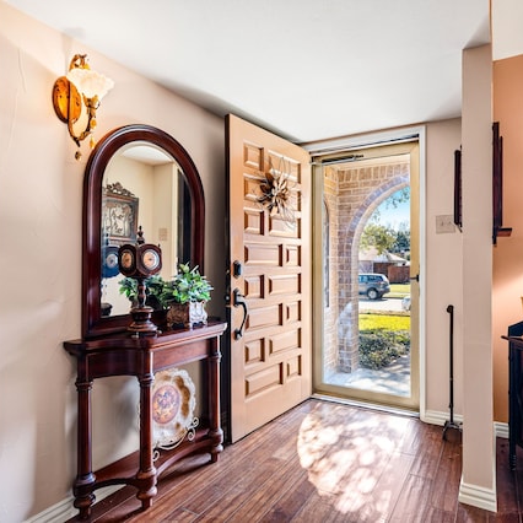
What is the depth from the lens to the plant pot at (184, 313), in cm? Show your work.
Edges: (166, 317), (207, 315)
Real size parallel to the image plane ≈ 24.0 cm
Size in the image = √((207 - 166)² + (317 - 315)²) = 41 px
Focal length ≈ 370 px
Depth = focal length × real size / size in the image = 370 × 24.0 / 41 = 216.6 cm
